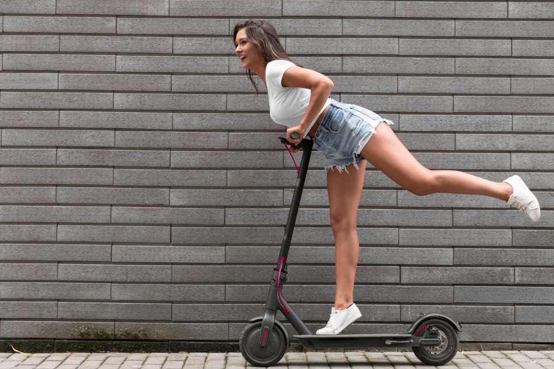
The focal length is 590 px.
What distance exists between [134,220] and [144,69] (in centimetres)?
108

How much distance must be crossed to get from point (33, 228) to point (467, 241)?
308 cm

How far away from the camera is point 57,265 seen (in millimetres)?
4197

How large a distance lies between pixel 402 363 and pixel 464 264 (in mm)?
893

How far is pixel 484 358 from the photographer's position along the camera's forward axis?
154 inches

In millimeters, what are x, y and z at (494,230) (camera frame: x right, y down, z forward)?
(1547, 327, 4208)

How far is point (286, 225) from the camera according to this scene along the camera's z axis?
3.70 metres

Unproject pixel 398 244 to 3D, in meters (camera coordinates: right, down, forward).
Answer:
(0.87, 0.42, 4.20)

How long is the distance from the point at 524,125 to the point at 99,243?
314 centimetres

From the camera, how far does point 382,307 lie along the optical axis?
418 centimetres

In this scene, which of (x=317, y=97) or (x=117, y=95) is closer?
(x=317, y=97)

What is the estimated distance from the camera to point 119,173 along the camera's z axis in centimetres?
421

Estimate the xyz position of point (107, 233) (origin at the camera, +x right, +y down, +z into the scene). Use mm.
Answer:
(-1208, 347, 4207)

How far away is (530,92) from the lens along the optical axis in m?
4.22

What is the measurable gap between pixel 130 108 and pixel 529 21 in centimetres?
292

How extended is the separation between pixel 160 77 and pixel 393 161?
71.3 inches

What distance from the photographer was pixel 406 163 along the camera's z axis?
11.3 feet

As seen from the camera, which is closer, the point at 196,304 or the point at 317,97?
the point at 317,97

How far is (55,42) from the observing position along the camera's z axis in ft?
13.8

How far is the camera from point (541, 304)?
4185 millimetres

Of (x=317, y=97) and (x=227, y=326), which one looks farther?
(x=227, y=326)
